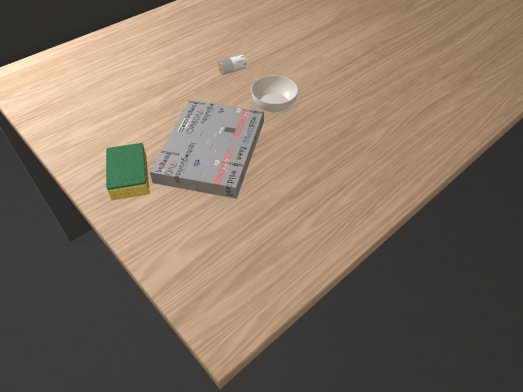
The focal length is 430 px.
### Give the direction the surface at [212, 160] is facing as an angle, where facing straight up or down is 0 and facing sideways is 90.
0°

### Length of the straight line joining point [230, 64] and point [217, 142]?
27 centimeters

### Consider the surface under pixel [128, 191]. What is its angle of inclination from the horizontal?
89°

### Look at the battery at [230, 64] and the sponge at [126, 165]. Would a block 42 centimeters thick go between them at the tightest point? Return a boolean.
false

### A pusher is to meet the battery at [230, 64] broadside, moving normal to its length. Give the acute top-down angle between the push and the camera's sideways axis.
62°

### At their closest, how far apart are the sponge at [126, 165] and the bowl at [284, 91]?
25 centimeters

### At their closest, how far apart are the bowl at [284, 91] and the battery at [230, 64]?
9 centimeters

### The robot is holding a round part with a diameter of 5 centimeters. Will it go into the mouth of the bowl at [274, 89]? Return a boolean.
true

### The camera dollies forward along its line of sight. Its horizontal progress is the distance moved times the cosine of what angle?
50°

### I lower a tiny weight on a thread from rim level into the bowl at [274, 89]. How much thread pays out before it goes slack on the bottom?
4 centimeters

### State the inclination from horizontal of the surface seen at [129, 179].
0°

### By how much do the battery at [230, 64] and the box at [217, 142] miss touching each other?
14 centimeters

